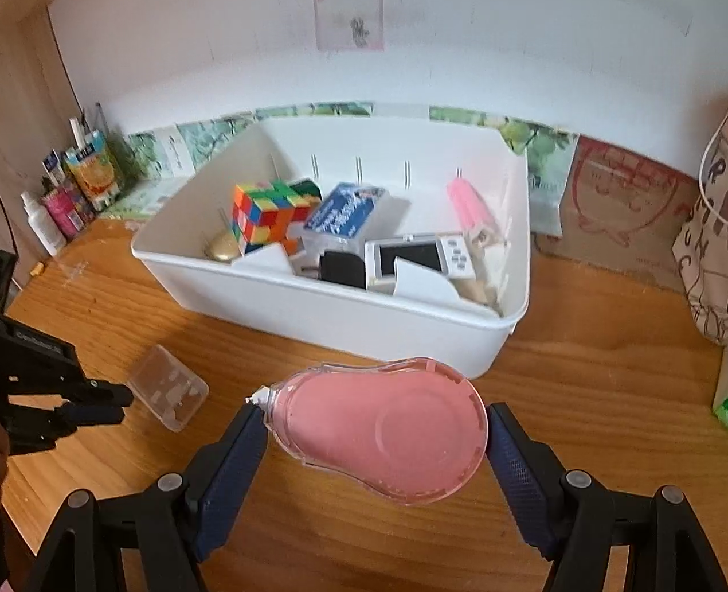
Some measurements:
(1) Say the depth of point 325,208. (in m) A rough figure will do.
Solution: 0.33m.
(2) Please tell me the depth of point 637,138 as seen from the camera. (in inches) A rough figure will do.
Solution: 10in.
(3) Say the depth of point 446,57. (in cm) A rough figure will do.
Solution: 28cm.
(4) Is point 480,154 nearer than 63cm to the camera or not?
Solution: Yes.
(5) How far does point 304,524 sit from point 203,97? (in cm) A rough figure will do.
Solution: 49cm.
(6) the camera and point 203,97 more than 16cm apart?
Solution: Yes.
